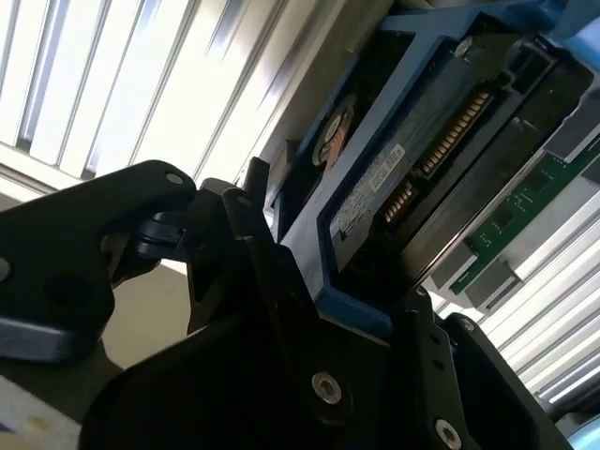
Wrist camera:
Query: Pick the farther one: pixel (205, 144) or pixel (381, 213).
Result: pixel (205, 144)
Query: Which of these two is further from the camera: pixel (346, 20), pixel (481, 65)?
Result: pixel (346, 20)
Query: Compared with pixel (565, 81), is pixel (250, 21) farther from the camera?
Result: yes
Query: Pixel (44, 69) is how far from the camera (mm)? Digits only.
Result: 213
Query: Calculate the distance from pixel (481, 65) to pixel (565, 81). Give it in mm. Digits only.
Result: 18
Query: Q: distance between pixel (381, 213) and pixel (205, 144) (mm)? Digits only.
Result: 165
